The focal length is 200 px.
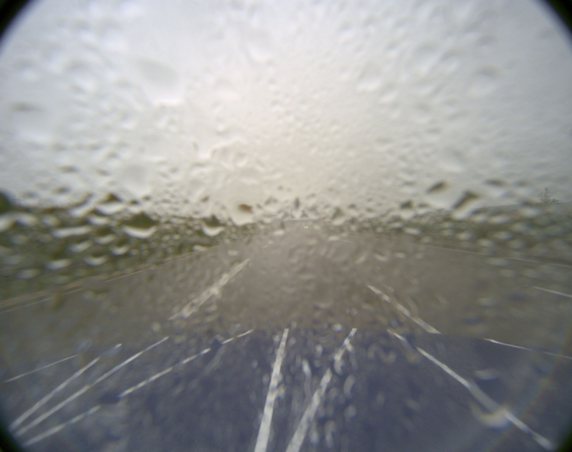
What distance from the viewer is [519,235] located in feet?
31.4

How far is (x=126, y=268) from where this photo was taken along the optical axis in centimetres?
896

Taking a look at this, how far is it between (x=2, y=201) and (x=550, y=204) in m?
52.9

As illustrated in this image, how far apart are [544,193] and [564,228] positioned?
31.7m

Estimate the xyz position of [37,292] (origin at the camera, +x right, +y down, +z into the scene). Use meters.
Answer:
(-7.13, 1.82, 5.73)

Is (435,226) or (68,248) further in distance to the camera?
(435,226)

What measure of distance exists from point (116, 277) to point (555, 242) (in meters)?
16.8

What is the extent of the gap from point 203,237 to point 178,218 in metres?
4.43

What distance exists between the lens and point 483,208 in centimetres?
3667

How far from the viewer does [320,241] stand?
20.7m

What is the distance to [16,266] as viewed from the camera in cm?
804

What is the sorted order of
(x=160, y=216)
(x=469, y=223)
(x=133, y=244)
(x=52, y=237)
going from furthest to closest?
(x=160, y=216)
(x=133, y=244)
(x=469, y=223)
(x=52, y=237)

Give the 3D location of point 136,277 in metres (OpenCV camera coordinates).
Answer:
(-5.45, 1.78, 7.29)

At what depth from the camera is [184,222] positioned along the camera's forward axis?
2422 centimetres

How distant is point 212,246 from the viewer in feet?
62.1

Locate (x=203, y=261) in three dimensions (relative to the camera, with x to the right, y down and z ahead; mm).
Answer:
(-4186, 1660, 10090)

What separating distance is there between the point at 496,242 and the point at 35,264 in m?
21.1

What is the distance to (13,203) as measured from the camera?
10.6m

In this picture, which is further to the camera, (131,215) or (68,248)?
(131,215)

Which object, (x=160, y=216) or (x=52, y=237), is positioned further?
(x=160, y=216)

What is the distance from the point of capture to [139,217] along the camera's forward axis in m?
18.3

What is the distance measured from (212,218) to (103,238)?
82.6 ft

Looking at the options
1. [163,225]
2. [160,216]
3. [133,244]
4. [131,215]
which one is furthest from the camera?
[160,216]
